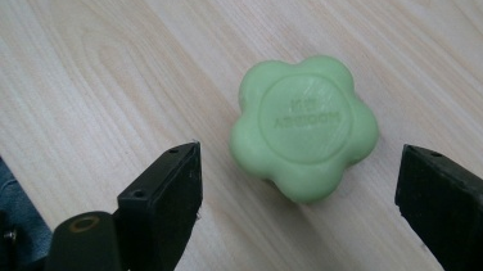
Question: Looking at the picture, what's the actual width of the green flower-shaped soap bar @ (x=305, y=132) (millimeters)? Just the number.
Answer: 61

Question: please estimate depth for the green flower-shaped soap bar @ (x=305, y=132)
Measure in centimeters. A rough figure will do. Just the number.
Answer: 11

